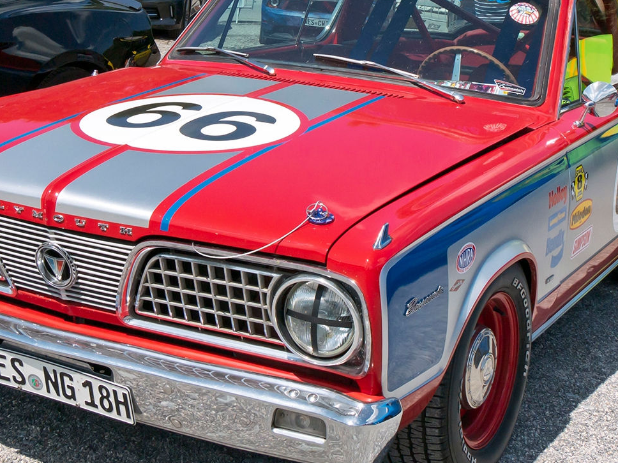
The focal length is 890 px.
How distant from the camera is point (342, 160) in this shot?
8.71 feet

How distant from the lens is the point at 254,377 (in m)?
2.28

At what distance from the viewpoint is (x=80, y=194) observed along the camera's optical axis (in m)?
2.41

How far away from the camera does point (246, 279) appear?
230cm

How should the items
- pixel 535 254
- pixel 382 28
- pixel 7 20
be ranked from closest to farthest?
pixel 535 254 < pixel 382 28 < pixel 7 20

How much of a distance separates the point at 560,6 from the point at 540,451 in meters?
1.69

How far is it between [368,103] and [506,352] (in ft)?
3.25

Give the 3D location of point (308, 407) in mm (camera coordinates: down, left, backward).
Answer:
(431, 3, -2205)

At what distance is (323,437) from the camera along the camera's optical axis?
223 cm

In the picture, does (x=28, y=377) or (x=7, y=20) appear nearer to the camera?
(x=28, y=377)

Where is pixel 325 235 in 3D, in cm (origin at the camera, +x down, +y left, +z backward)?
(1, -4, -221)

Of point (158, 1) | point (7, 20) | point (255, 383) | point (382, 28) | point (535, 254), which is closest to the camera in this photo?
point (255, 383)

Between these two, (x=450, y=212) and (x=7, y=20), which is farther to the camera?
(x=7, y=20)

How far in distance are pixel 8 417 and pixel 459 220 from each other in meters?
1.77

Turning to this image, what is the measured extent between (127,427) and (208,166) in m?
1.11

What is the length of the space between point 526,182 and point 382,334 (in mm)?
925

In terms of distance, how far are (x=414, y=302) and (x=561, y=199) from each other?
107 cm

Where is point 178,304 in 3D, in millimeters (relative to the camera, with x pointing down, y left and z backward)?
(197, 353, -2401)

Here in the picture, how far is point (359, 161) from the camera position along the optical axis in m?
2.65

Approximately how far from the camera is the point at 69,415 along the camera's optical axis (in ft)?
10.4

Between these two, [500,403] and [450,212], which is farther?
[500,403]

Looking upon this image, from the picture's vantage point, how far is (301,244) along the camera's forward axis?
7.16ft

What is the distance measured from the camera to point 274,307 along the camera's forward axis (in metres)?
2.25
